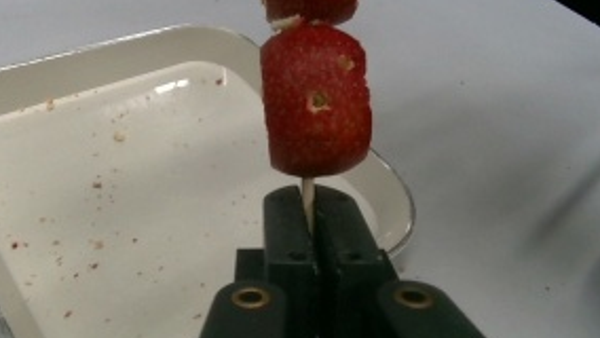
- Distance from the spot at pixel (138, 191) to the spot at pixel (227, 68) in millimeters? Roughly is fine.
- 93 mm
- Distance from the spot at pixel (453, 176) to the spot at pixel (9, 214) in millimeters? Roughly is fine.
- 197 mm
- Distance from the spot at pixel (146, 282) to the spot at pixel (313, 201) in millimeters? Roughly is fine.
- 82 mm
